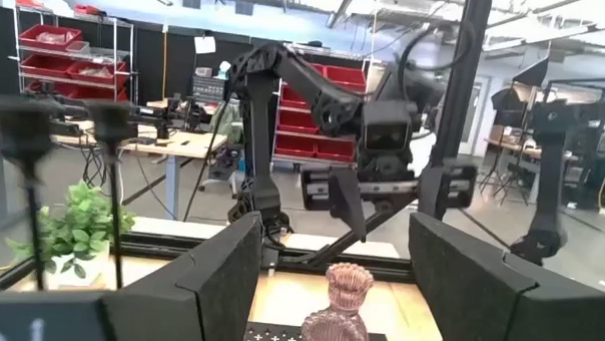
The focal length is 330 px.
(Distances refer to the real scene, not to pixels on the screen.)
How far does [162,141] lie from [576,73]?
4731mm

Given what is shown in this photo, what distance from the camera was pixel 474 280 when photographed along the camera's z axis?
2.76 inches

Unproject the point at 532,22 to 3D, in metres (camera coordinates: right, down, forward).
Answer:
(2.926, -1.879, 4.044)

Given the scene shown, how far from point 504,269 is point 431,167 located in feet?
0.88

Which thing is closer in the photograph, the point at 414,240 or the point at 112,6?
the point at 414,240

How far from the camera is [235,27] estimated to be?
462.3 centimetres

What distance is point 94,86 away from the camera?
4.25 metres

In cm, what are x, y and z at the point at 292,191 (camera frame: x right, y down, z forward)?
(-10.7, 23.8, 375.7)

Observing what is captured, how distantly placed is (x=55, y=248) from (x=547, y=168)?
89.0 centimetres

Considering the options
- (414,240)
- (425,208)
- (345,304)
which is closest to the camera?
(414,240)

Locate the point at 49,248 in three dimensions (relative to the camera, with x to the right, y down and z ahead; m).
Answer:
(-0.388, 0.119, 0.499)

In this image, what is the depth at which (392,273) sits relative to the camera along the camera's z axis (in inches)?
26.61

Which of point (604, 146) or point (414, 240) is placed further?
point (604, 146)

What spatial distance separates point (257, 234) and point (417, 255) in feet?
0.16

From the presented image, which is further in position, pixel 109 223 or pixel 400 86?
pixel 109 223

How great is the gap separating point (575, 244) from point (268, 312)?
386.2cm

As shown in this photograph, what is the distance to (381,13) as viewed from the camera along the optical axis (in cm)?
452.1

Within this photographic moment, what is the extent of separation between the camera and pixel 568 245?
10.302 feet

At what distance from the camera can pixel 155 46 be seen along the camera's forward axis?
446.8cm

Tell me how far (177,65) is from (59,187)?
233.5 centimetres

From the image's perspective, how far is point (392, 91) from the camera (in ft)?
1.23

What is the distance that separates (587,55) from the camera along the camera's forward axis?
381.1 centimetres

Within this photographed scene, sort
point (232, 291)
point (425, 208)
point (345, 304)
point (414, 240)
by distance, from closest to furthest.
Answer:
point (232, 291)
point (414, 240)
point (345, 304)
point (425, 208)
